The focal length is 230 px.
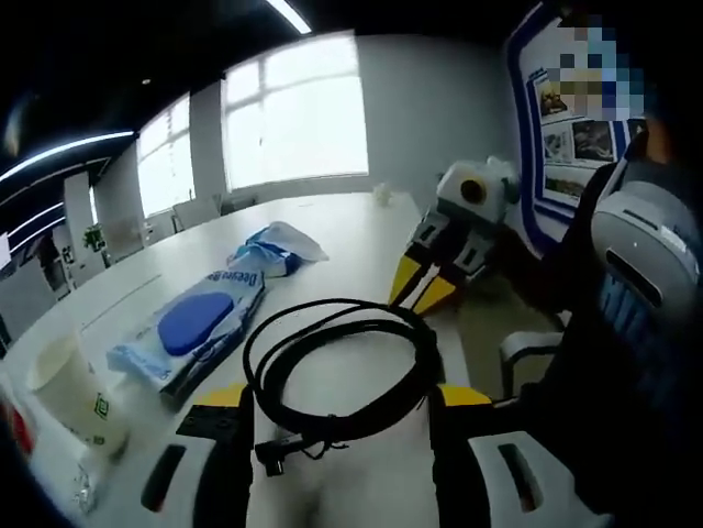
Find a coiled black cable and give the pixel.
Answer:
(330, 369)

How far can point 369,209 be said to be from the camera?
882 millimetres

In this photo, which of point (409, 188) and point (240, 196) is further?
point (240, 196)

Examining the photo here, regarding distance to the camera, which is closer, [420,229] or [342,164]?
[420,229]

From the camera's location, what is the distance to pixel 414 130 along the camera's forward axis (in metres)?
1.852

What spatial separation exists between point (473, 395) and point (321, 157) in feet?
8.361

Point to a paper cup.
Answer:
(71,391)

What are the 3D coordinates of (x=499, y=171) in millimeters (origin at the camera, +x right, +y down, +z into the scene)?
(154, -112, 184)

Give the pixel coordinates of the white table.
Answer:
(352,226)

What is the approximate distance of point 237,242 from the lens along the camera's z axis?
58.3cm

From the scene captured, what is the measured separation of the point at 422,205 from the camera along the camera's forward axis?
2.173m

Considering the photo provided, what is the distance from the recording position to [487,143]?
5.557 ft

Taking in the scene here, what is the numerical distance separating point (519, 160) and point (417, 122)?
1.104 metres

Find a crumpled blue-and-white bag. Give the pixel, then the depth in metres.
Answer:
(275,248), 0.346 metres

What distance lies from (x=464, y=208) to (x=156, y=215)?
4510 millimetres

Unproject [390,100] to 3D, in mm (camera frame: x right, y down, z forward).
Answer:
(405, -1755, 1763)

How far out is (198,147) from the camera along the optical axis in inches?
91.51

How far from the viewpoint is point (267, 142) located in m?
2.233

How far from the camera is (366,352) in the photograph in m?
0.189

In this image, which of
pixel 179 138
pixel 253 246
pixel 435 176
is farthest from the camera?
pixel 179 138

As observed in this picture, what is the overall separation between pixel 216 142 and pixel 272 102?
903mm
